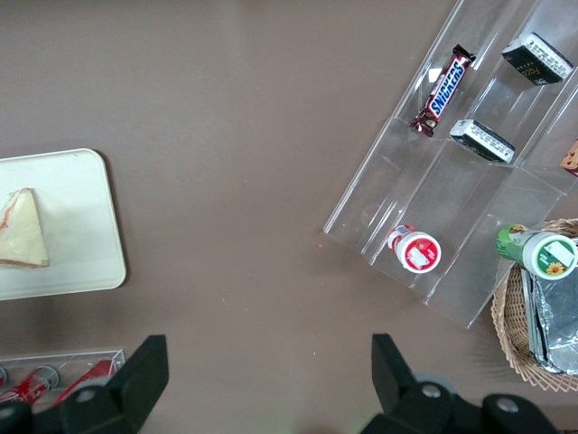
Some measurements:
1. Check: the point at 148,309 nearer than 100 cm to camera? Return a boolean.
true
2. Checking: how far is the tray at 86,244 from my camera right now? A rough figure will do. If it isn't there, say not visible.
about 65 cm
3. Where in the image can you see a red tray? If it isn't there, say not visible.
not visible
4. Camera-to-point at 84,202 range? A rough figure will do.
about 64 cm
